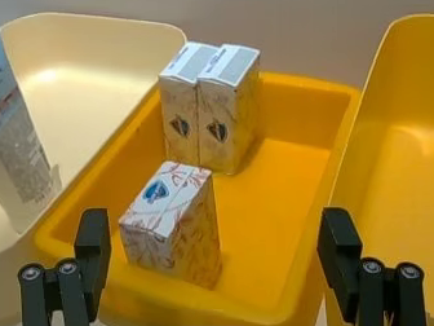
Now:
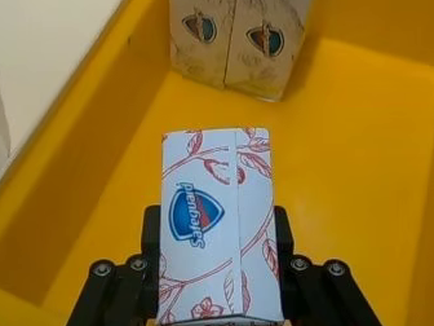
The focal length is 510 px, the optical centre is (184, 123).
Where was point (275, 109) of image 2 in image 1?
[231, 178]
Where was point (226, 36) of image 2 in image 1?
[195, 131]
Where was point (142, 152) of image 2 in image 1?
hidden
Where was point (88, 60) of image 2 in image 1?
[112, 138]
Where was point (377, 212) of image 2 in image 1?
[291, 233]
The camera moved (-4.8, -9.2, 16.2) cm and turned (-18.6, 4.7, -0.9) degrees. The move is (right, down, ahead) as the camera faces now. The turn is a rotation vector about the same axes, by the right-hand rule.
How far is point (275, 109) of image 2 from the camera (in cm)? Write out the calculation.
Match in image 1: (231, 178)
Lens distortion: small
With the camera's turn undone = (231, 178) rotated by (18.6, -4.7, 0.9) degrees = (190, 11)
Shift in y = 11 - 109 = -98 px
Pixels from centre = 11 - 123 = -112 px
Depth = (focal length · move down - pixels from centre · move ahead) / shift = (510 · (-9.2) - (-112) · 16.2) / (-98) = (-4692 - (-1814.4)) / (-98) = -2877.6 / (-98) = 29.4 cm
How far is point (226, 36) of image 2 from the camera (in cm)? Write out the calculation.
Match in image 1: (195, 131)
Lens distortion: small
With the camera's turn undone = (195, 131) rotated by (18.6, -4.7, 0.9) degrees = (153, -40)
Shift in y = -40 - 36 = -76 px
Pixels from centre = -40 - 123 = -163 px
Depth = (focal length · move down - pixels from centre · move ahead) / shift = (510 · (-9.2) - (-163) · 16.2) / (-76) = (-4692 - (-2640.6)) / (-76) = -2051.4 / (-76) = 27.0 cm
